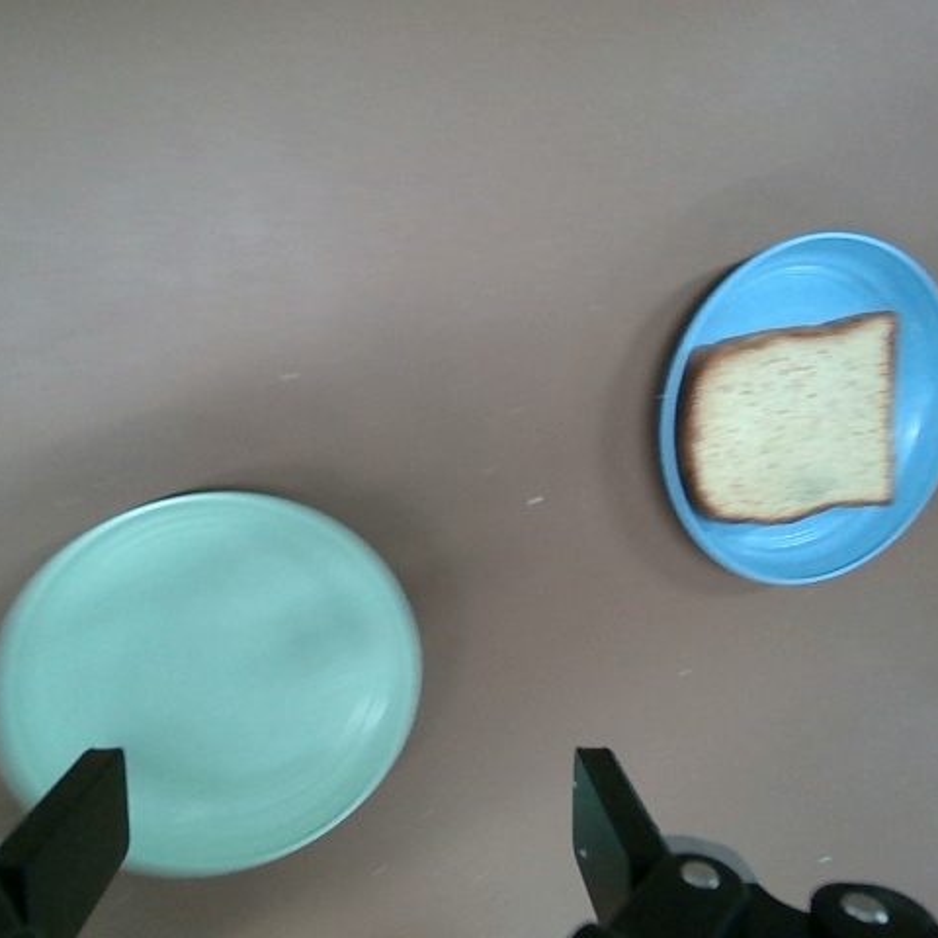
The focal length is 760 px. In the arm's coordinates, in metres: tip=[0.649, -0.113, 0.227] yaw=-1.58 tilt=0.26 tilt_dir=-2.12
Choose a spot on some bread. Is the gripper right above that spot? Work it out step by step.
Bread: at (794, 421)
Where the gripper would land: (282, 513)
Offset right in the image: about 0.293 m
Offset up in the image: about 0.030 m
Image right, in the arm's axes = (cos(yaw), sin(yaw)) = (cos(-1.58), sin(-1.58)) = (-0.009, -1.000)
Image up, in the arm's axes = (-sin(yaw), cos(yaw)) = (1.000, -0.009)
Move = offset right * image right + offset up * image up = 0.293 * (-0.009, -1.000) + 0.030 * (1.000, -0.009) = (0.027, -0.293) m
New position = tip + move = (0.649, -0.113) + (0.027, -0.293) = (0.676, -0.406) m
Distance to move = sqrt(0.027^2 + (-0.293)^2) = 0.294 m
Lined up (within 0.02 m)? 0.294 >= 0.02, so no
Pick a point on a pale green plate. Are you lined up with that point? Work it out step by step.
Pale green plate: at (202, 677)
Where the gripper would land: (282, 513)
Offset right in the image: about -0.045 m
Offset up in the image: about -0.087 m
Image right, in the arm's axes = (cos(yaw), sin(yaw)) = (cos(-1.58), sin(-1.58)) = (-0.009, -1.000)
Image up, in the arm's axes = (-sin(yaw), cos(yaw)) = (1.000, -0.009)
Move = offset right * image right + offset up * image up = -0.045 * (-0.009, -1.000) + (-0.087) * (1.000, -0.009) = (-0.087, 0.046) m
New position = tip + move = (0.649, -0.113) + (-0.087, 0.046) = (0.562, -0.067) m
Distance to move = sqrt((-0.087)^2 + 0.046^2) = 0.098 m
Lined up (within 0.02 m)? 0.098 >= 0.02, so no
